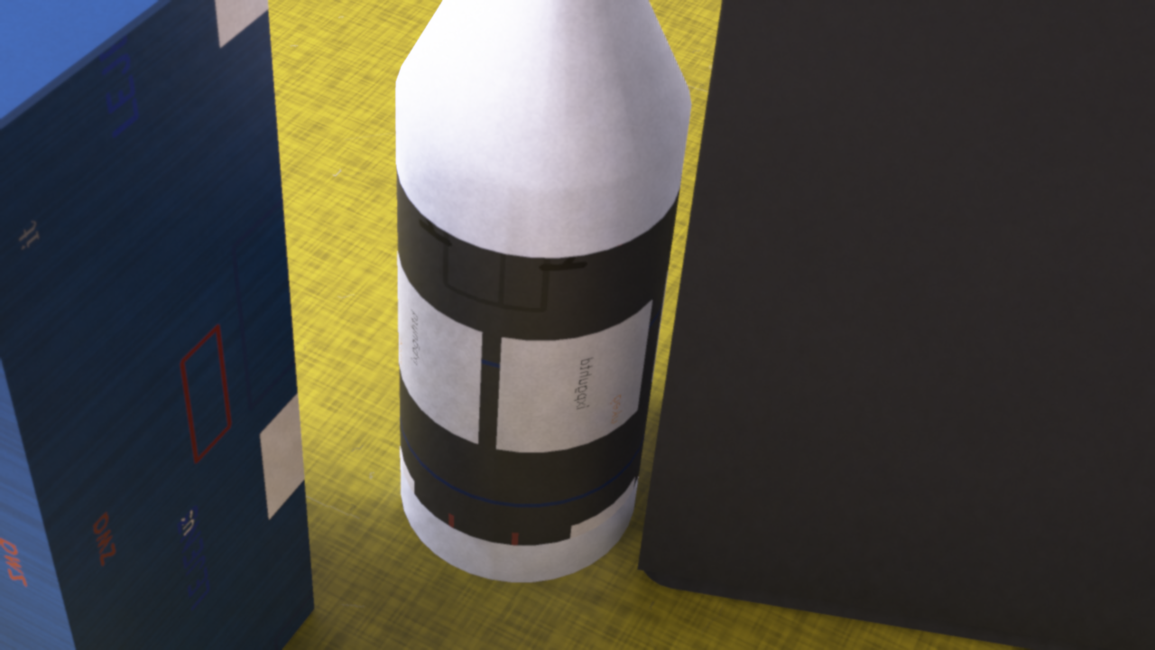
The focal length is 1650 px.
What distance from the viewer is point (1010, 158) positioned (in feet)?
0.889

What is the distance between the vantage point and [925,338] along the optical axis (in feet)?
1.030

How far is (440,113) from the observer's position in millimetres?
326

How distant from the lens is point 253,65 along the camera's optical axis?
28.3cm

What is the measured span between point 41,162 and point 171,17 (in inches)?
1.28

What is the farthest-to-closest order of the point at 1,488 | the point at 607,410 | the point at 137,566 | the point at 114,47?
the point at 607,410 → the point at 137,566 → the point at 1,488 → the point at 114,47

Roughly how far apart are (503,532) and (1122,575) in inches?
5.65

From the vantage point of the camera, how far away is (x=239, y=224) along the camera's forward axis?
0.983 feet

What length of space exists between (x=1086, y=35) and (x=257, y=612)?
0.730 ft

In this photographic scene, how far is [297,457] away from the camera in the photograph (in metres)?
0.360

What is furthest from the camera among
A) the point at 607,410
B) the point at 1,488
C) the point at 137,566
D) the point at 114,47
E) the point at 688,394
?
the point at 607,410

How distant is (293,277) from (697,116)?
0.499 ft

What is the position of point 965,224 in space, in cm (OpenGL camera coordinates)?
(6.7, 1.7, -28.6)

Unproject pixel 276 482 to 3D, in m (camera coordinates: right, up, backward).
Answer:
(-0.065, -0.034, -0.355)

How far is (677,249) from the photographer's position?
0.506m

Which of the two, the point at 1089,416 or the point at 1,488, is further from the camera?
the point at 1089,416

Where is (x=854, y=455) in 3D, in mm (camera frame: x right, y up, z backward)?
(59, -28, -350)

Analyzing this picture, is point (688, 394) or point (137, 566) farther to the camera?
point (688, 394)

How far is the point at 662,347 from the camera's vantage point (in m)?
0.476

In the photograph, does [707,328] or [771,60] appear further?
[707,328]

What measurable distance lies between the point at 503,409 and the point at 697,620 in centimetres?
8.2

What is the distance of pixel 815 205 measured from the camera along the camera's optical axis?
0.288m

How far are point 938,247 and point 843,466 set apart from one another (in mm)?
77
